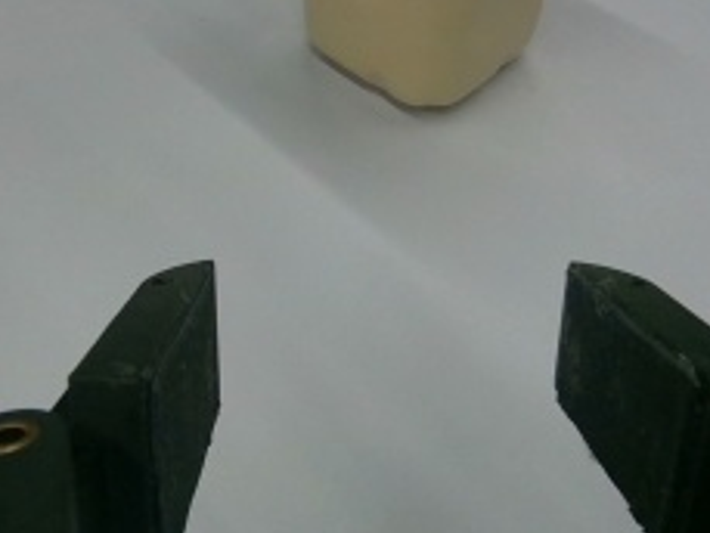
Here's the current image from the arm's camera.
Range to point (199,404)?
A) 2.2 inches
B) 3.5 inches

B

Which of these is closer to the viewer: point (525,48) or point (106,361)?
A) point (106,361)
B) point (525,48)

A

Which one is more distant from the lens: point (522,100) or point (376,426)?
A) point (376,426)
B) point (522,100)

B

